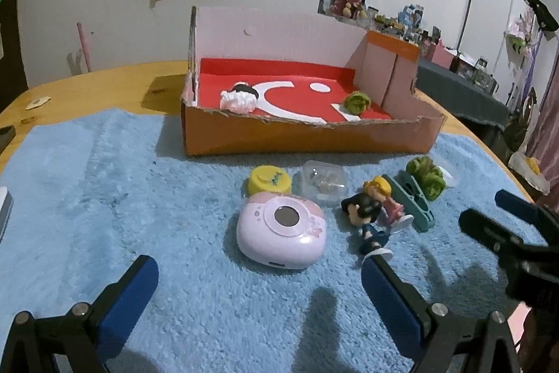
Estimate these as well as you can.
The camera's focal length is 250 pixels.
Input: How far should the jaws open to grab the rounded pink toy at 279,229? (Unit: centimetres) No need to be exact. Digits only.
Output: 5
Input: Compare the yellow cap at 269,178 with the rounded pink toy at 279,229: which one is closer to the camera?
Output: rounded pink toy
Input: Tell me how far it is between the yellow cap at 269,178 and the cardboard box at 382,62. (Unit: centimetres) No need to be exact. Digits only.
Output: 29
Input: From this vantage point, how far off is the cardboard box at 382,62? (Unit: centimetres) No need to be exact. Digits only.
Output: 30
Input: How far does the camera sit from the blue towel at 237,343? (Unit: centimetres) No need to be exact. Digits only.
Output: 10
